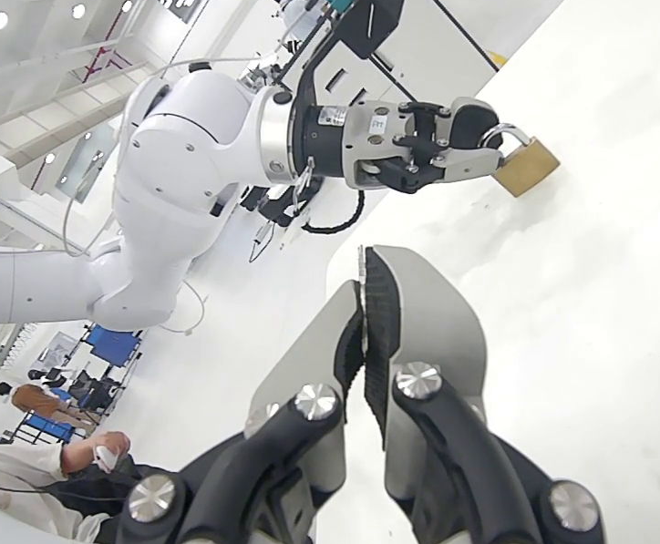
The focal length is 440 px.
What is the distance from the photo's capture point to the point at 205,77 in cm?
35.6

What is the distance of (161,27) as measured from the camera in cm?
550.4

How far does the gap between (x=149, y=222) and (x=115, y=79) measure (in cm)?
636.4

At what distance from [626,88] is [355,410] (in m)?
0.35

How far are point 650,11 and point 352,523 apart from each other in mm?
488

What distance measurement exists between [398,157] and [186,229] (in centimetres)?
19.7

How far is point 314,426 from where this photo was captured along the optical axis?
0.255 ft

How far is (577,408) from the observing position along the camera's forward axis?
0.22 m

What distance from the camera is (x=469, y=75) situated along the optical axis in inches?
77.88

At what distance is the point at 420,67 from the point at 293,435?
2164 millimetres

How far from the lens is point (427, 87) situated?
200.9 centimetres

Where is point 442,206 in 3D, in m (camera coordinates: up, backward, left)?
(0.075, -0.478, -0.126)

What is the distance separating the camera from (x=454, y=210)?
45.2 cm

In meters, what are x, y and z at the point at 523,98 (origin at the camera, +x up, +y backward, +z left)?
(0.187, -0.458, -0.209)

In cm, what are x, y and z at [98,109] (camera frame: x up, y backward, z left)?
(205.2, -539.8, 288.2)

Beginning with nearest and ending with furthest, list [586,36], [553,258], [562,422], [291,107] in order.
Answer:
[562,422]
[553,258]
[291,107]
[586,36]

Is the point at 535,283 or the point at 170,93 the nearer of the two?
the point at 535,283

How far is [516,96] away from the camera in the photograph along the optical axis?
47.6cm

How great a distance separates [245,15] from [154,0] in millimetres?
1175

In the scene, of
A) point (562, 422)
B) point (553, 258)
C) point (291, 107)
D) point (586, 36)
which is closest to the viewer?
point (562, 422)

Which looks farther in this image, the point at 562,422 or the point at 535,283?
the point at 535,283

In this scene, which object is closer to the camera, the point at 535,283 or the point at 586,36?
the point at 535,283

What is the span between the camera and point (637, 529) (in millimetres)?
164
